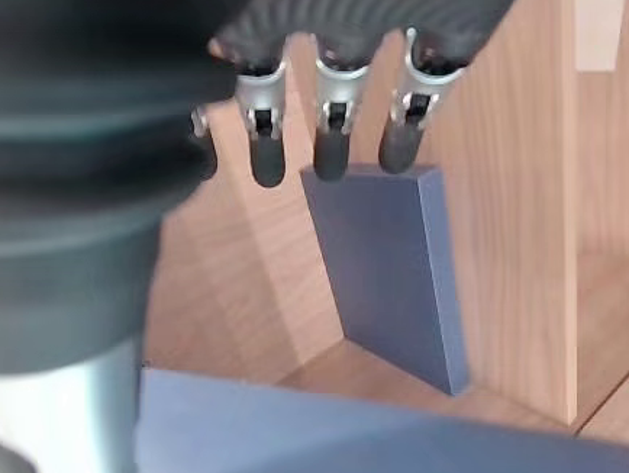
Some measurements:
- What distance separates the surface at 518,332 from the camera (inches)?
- Roughly 15.7in
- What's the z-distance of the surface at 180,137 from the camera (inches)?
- Roughly 2.6in
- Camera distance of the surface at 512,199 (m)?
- Roughly 0.370m
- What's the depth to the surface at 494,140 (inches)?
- Roughly 14.3in
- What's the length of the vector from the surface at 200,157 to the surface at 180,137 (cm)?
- Roughly 0.5cm
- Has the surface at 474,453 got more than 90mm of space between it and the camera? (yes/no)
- Yes
